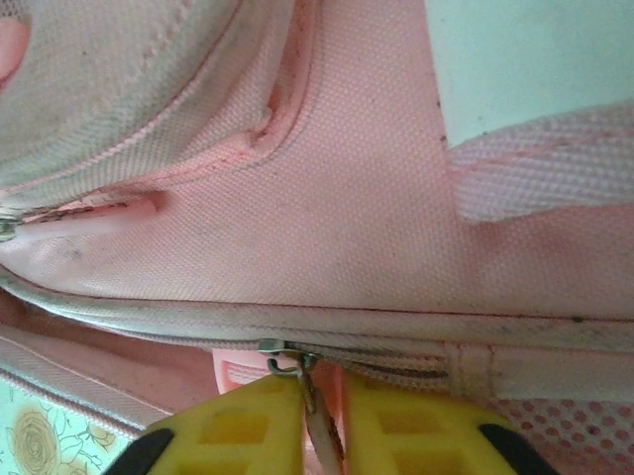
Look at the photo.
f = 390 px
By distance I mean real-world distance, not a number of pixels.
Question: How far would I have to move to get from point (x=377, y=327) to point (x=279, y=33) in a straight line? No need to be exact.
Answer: approximately 2 inches

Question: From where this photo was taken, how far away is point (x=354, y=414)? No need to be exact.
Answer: approximately 3 inches

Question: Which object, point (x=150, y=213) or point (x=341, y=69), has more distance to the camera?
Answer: point (x=150, y=213)

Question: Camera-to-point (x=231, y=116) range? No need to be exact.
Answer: approximately 3 inches

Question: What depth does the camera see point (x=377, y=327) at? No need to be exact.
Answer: approximately 3 inches

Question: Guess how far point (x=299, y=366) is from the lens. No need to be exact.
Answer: approximately 3 inches

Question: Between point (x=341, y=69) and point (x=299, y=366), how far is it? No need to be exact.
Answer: approximately 2 inches

